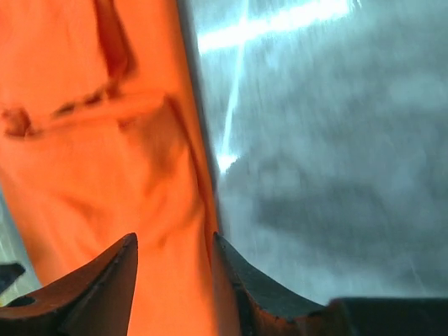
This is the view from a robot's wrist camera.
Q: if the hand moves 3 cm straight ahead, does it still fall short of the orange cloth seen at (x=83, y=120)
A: Yes.
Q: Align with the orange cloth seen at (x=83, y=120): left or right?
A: left
